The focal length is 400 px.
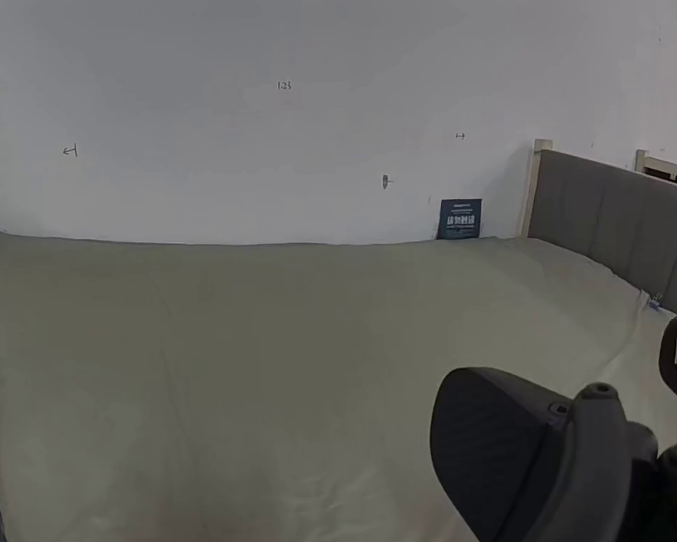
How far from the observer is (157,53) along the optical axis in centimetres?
90.9

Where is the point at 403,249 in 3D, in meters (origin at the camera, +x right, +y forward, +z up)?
(0.204, 1.262, 0.061)

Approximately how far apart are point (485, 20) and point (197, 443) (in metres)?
1.447

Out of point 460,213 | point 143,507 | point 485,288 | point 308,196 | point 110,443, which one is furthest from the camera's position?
point 460,213

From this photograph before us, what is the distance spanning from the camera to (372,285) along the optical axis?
3.283ft

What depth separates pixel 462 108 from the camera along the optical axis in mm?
1264

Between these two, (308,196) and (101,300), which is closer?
(101,300)

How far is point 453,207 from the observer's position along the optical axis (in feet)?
4.590

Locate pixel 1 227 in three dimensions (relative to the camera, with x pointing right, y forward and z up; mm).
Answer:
(-1071, 960, 92)

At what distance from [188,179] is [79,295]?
1.645 ft

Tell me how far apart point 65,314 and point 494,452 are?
0.809m

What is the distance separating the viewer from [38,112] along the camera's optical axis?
2.829 feet

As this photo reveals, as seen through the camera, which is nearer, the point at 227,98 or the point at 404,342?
the point at 404,342

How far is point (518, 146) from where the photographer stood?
54.92 inches

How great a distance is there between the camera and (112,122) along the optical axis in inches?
37.42

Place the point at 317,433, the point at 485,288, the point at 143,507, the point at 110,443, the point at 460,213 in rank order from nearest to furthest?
the point at 143,507 → the point at 110,443 → the point at 317,433 → the point at 485,288 → the point at 460,213

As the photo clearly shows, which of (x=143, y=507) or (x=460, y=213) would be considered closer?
(x=143, y=507)

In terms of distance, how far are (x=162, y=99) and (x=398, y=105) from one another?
72.8 centimetres

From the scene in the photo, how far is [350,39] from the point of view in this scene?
3.481 feet

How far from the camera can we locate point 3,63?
2.488 ft

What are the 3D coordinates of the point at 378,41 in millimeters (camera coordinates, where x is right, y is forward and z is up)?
(158, 1089, 678)

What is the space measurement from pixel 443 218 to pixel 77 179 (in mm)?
1221

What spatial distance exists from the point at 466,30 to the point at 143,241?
4.185 feet
